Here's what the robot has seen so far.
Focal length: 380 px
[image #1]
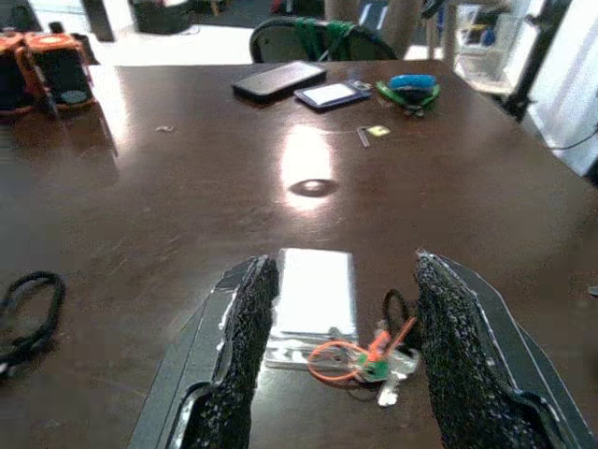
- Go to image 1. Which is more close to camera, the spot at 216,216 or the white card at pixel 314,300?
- The white card at pixel 314,300.
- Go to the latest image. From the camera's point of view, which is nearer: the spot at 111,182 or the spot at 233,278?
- The spot at 233,278.
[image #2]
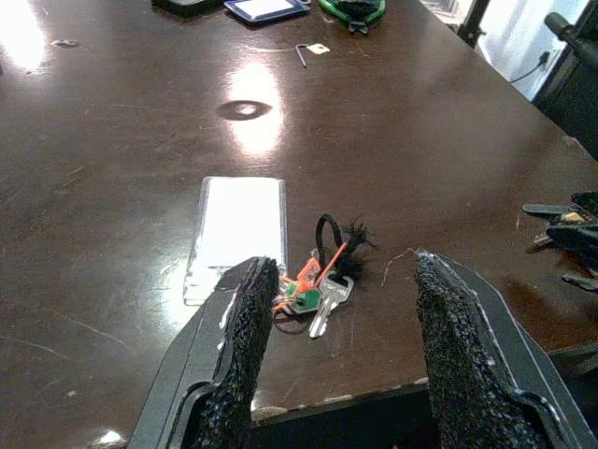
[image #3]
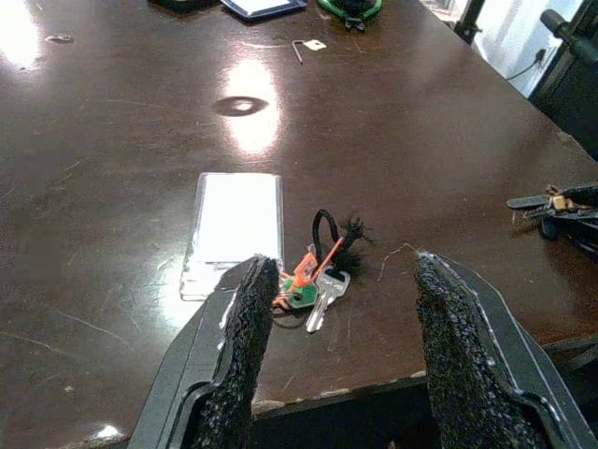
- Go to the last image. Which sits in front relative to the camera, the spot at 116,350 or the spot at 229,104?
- The spot at 116,350.
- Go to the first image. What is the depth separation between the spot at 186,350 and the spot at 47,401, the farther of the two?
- About 15.7 cm.
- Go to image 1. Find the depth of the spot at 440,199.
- About 39.4 cm.
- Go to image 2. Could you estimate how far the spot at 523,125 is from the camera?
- About 37.7 cm.
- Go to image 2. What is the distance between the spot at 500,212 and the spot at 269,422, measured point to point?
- About 22.3 cm.
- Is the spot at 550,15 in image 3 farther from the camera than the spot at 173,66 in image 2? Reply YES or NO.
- YES.
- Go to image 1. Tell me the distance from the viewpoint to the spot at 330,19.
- About 107.6 cm.
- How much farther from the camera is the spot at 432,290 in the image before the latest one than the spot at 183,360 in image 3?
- 2.2 cm.
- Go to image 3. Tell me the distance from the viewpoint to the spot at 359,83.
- About 40.6 cm.
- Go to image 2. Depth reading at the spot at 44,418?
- About 17.8 cm.
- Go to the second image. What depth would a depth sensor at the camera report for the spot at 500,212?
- About 29.1 cm.
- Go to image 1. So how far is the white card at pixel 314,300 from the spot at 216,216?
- About 13.7 cm.
